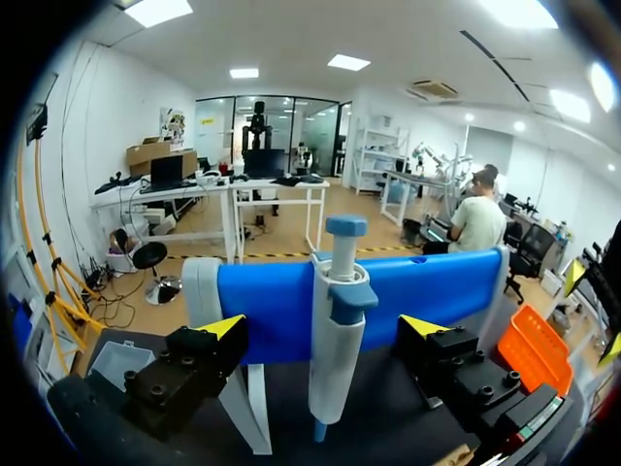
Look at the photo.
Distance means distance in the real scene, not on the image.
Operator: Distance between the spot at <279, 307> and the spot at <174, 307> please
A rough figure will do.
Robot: 162 centimeters.
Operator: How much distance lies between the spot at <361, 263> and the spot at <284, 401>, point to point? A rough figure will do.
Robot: 27 centimeters.
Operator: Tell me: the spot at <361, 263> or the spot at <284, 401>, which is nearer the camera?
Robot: The spot at <361, 263>.
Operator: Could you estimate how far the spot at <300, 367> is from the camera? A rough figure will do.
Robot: 31 centimeters.
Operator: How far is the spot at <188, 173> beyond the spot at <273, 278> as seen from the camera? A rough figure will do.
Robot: 249 centimeters.
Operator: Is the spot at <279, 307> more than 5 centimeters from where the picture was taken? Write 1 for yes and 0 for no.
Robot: 1
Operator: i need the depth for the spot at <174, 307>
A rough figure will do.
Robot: 123 centimeters.
